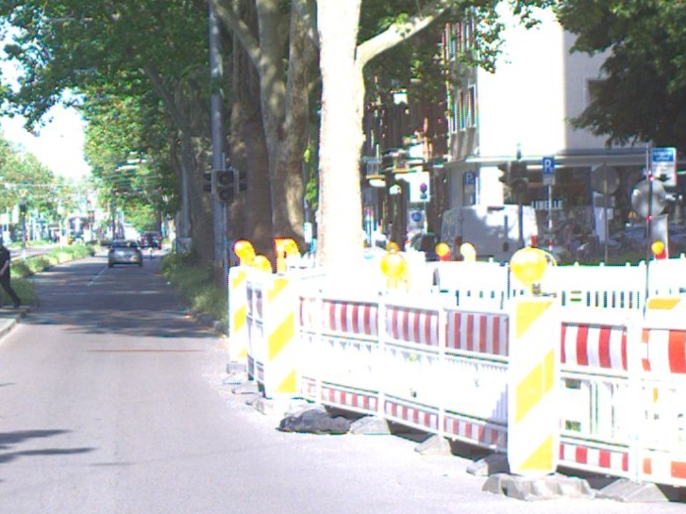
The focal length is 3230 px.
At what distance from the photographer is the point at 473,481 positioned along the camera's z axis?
65.7ft

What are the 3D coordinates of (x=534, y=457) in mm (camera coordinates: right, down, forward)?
(1099, 1146, 18692)

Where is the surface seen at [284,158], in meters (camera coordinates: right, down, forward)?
(-1.24, -2.08, 68.96)

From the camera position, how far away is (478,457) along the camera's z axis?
73.6 ft

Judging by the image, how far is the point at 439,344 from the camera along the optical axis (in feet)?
79.3

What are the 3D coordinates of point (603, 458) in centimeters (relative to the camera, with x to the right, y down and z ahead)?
(157, 121, 1969)

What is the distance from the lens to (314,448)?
2291 cm

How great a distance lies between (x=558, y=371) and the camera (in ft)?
62.9

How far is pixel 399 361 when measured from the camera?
83.7 feet

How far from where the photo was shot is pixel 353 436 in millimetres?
24462

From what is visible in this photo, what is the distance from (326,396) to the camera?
91.8 ft

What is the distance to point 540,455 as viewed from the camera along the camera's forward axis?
18687 mm
